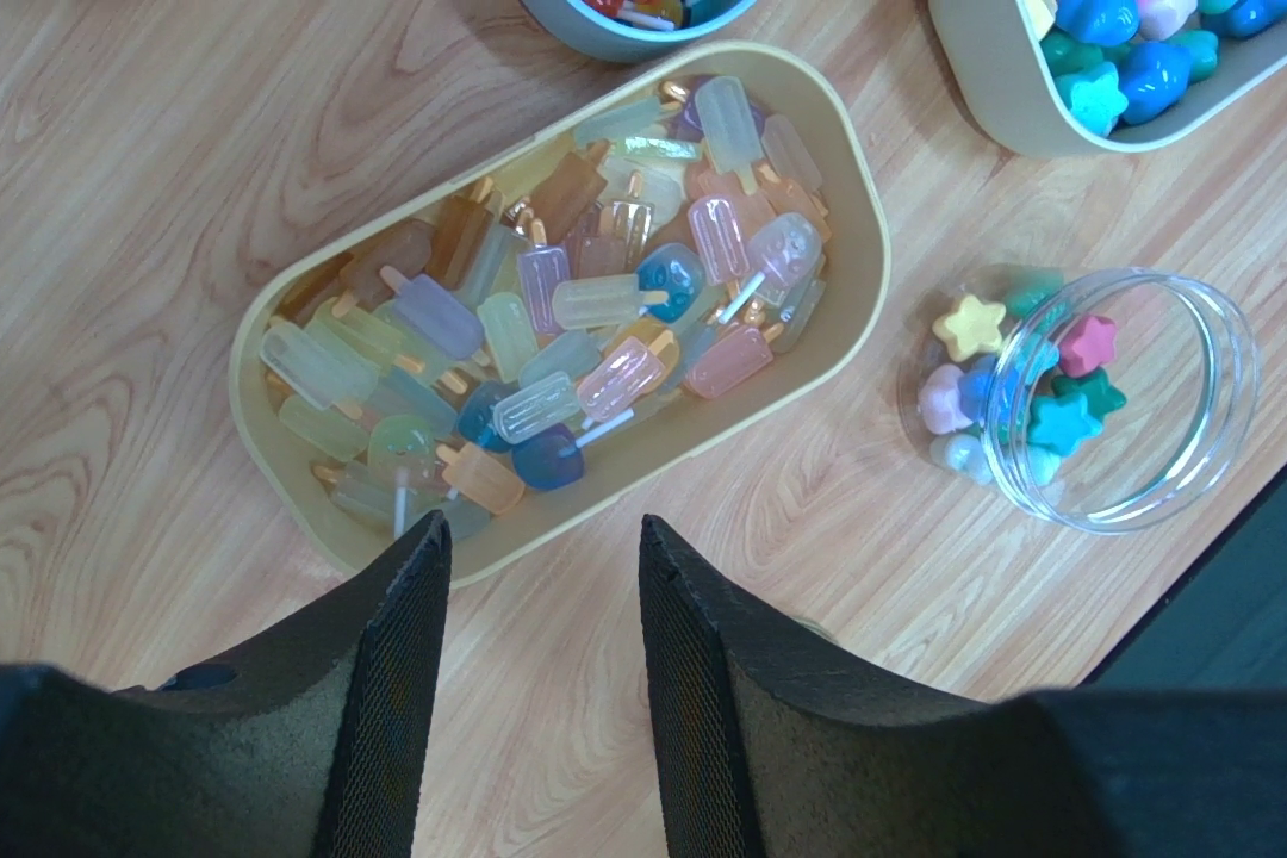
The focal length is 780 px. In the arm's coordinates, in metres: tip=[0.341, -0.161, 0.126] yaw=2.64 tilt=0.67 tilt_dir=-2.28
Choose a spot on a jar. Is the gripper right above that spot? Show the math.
Jar: at (1199, 429)
Where the gripper would land: (499, 430)
Error right in the picture ≈ 0.263 m
Error up in the picture ≈ -0.007 m
Picture right, in the arm's axes = (cos(yaw), sin(yaw)) = (cos(2.64), sin(2.64)) = (-0.877, 0.481)
Picture up, in the arm's axes = (-sin(yaw), cos(yaw)) = (-0.481, -0.877)
Move = error right × picture right + error up × picture up = 0.263 × (-0.877, 0.481) + (-0.007) × (-0.481, -0.877) = (-0.227, 0.133) m
New position = tip + move = (0.341, -0.161) + (-0.227, 0.133) = (0.114, -0.028) m
Length of the move = √((-0.227)² + 0.133²) = 0.263 m
Lined up (within 0.02 m)? 0.263 ≥ 0.02, so no
